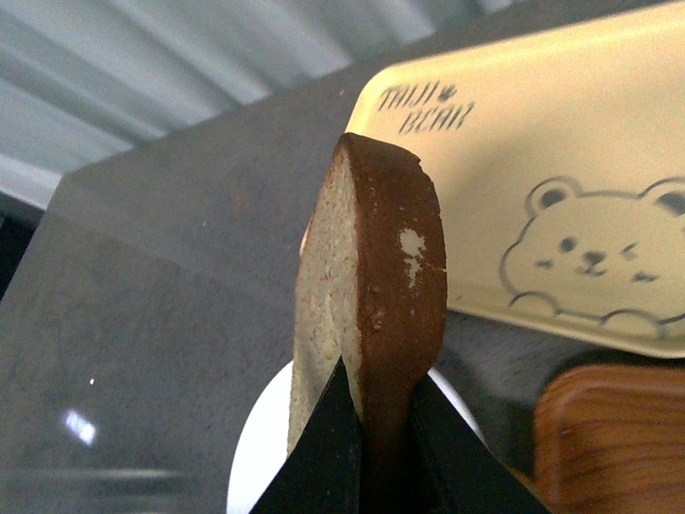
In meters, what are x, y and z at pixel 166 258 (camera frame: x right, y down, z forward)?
(-0.231, -0.005, 0.557)

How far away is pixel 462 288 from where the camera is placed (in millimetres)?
277

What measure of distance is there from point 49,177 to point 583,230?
3.611 ft

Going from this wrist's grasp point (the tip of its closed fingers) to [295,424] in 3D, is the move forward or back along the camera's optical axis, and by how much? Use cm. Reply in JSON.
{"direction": "forward", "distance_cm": 5.6}

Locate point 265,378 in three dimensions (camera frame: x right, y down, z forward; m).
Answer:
(-0.066, 0.100, 0.366)

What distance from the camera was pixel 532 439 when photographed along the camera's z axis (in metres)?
0.223

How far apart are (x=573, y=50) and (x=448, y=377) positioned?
24.2 centimetres

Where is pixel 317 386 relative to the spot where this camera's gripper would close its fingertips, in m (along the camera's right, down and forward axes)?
(-0.015, 0.011, 0.016)

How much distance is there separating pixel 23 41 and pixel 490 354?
691mm

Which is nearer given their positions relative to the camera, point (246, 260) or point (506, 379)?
point (506, 379)

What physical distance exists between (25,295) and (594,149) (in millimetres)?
1007

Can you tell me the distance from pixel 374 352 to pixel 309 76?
0.505 metres

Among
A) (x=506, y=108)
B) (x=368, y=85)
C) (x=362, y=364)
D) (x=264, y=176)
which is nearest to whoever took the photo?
(x=362, y=364)

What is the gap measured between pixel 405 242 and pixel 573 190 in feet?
0.729

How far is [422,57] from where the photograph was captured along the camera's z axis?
40.1 centimetres

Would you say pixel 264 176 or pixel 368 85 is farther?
pixel 264 176

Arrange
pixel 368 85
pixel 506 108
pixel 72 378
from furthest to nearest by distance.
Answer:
1. pixel 72 378
2. pixel 368 85
3. pixel 506 108

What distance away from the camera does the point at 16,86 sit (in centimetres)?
66.4

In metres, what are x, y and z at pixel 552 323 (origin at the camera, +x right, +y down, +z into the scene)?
(0.116, 0.034, 0.235)

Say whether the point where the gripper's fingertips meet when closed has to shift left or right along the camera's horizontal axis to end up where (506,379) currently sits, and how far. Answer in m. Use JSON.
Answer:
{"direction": "right", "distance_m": 0.086}

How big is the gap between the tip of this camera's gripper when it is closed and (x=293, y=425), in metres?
0.076

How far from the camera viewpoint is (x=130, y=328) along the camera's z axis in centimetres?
54.6

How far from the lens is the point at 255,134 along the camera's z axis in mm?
539

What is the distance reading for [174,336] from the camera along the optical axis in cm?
47.6

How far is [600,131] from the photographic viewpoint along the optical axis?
10.29 inches

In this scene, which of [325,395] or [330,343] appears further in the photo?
[330,343]

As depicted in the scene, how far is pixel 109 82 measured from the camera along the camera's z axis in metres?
0.611
